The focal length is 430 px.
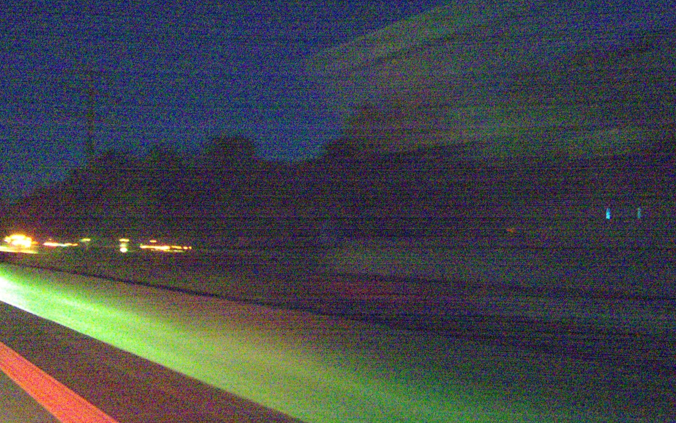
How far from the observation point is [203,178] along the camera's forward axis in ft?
184

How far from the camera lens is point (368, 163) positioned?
36.8 meters

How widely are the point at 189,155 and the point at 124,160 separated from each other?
62.4 feet

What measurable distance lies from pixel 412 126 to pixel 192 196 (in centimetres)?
5074

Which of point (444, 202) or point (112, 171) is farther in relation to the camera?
point (112, 171)

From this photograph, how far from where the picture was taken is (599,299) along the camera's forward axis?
8.89ft

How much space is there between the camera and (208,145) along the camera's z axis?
196 ft

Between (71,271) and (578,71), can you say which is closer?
(578,71)

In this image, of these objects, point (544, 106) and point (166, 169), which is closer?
point (544, 106)

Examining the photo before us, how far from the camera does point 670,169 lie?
71.4 ft

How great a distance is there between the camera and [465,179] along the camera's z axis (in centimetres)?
2849

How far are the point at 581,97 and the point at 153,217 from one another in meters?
54.5

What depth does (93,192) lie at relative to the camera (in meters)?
69.9

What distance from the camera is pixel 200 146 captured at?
197 feet

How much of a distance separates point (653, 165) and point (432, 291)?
16701 millimetres

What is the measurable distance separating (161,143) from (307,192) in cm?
3265

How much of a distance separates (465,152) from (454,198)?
160 inches

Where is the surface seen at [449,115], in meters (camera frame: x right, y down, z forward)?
(1.03, -0.86, 4.01)

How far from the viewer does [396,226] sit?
28.2m

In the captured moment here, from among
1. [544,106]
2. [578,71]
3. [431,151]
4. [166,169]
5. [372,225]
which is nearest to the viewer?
[578,71]

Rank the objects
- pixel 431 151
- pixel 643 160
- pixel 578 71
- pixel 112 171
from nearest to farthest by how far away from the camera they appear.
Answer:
pixel 578 71 < pixel 643 160 < pixel 431 151 < pixel 112 171

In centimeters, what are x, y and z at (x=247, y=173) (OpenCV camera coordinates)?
(-1059, -435, 5039)

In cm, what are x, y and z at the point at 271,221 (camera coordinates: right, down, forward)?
(-616, 92, 3969)
